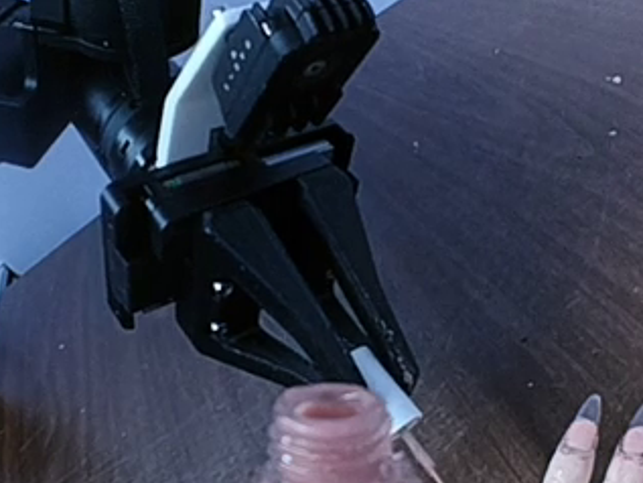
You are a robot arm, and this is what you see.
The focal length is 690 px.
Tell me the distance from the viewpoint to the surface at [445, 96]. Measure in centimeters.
Maybe 49.2 cm.
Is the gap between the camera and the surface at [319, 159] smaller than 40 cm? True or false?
True.
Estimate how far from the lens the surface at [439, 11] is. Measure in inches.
It's about 24.6 in away.
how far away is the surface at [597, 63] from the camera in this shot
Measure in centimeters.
It's about 41.7 cm away.
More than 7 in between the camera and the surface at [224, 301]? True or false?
True.
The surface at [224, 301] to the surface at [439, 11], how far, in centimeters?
Somewhere around 47.9 cm.
